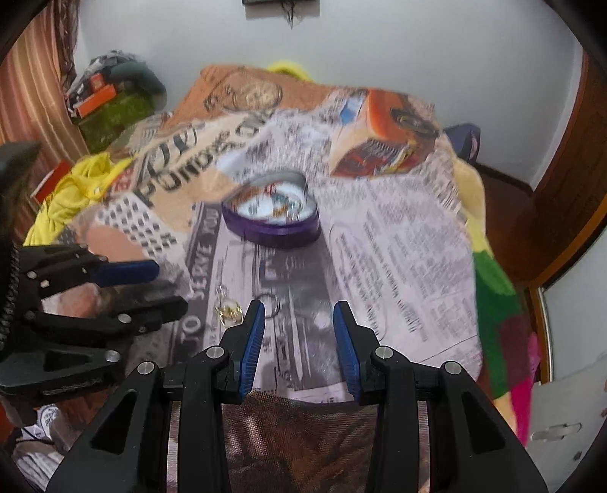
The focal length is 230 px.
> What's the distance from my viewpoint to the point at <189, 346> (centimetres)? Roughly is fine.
15 cm
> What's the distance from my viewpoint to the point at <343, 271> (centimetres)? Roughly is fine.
20 cm
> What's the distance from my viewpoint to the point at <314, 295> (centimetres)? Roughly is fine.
19 cm
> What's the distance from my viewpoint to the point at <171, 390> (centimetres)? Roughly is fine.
6 cm
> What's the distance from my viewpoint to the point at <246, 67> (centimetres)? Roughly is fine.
56 cm
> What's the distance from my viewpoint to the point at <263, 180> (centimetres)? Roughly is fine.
27 cm
